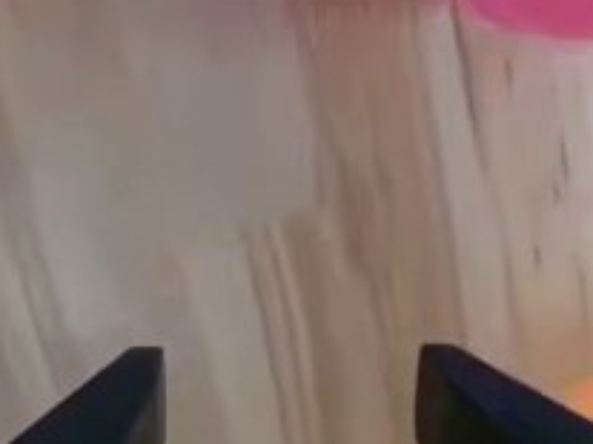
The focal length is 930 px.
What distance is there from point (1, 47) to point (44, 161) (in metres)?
0.031

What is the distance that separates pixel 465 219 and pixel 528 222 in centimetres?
2.0

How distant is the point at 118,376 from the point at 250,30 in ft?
0.543

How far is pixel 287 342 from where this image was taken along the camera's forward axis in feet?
0.879

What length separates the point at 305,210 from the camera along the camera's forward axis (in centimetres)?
26.0

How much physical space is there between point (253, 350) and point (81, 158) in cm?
7.4

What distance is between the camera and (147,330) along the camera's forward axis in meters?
0.256

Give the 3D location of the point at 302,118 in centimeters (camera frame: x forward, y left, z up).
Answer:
(25.4, -0.1, 2.8)

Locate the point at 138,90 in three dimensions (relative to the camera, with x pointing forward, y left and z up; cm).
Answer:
(24.1, 4.2, 3.4)

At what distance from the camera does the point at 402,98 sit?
10.25 inches

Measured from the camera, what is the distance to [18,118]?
23.4 centimetres

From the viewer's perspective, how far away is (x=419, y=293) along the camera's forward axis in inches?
10.84

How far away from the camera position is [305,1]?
24.7 cm

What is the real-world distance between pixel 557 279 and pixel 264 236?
92mm

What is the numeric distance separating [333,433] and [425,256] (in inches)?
2.34

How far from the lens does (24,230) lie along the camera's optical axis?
0.791 ft

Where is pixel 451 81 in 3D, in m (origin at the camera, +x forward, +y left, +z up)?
(0.263, -0.042, 0.039)

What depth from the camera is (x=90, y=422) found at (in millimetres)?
81

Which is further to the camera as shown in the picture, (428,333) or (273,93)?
(428,333)
